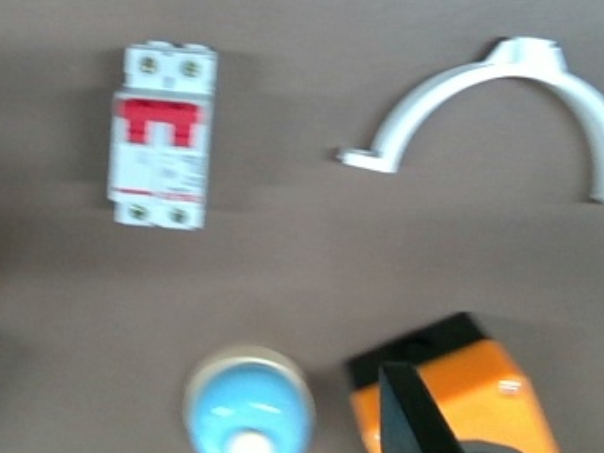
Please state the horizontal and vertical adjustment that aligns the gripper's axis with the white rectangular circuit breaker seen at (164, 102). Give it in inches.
Left by 0.5 in, then up by 2.4 in.
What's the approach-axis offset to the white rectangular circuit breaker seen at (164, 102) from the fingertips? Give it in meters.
About 0.102 m.
